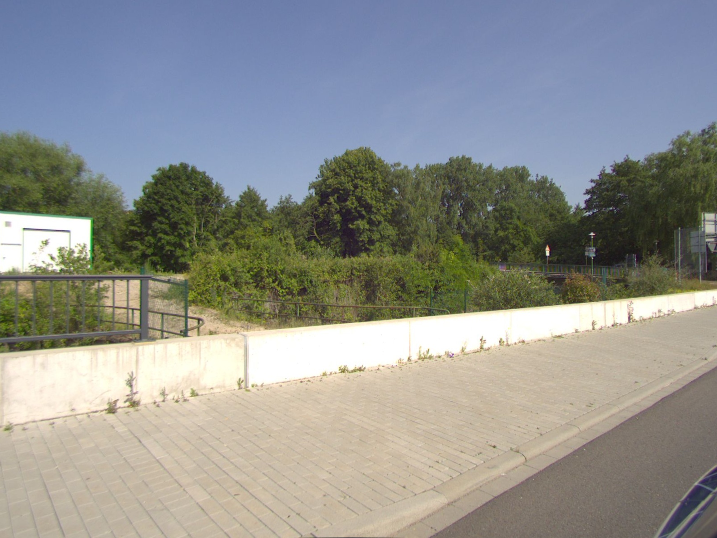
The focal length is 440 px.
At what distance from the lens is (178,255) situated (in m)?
49.4

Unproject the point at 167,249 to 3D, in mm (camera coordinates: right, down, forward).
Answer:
(-24813, -2391, 57323)

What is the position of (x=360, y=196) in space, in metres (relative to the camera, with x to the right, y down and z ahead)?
(0.15, -9.30, 58.75)

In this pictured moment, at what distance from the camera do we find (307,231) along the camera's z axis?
63.8 meters

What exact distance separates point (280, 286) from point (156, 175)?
37193 millimetres

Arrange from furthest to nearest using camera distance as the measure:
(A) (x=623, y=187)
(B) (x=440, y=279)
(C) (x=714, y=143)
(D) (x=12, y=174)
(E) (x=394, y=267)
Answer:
(A) (x=623, y=187) → (C) (x=714, y=143) → (D) (x=12, y=174) → (B) (x=440, y=279) → (E) (x=394, y=267)

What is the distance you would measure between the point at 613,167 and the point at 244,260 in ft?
176

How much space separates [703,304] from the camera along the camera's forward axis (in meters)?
16.9

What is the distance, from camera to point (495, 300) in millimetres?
11012

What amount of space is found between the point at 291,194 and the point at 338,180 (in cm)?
741

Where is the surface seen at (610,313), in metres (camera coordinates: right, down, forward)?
(6.19, 1.05, 11.07)

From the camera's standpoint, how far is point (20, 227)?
108 feet

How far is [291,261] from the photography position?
2082cm

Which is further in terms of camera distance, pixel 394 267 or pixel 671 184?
pixel 671 184

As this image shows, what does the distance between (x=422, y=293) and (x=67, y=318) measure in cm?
1906

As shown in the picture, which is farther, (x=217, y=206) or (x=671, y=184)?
(x=217, y=206)

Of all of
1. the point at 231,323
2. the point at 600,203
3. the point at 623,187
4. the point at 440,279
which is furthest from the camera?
the point at 600,203

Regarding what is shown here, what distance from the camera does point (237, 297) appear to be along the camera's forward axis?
16.4 metres

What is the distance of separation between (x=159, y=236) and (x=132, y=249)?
14.9ft

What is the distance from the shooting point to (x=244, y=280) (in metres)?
19.5

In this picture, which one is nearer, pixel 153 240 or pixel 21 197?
pixel 21 197

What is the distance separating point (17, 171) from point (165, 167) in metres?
17.3

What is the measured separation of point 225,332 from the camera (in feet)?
42.3
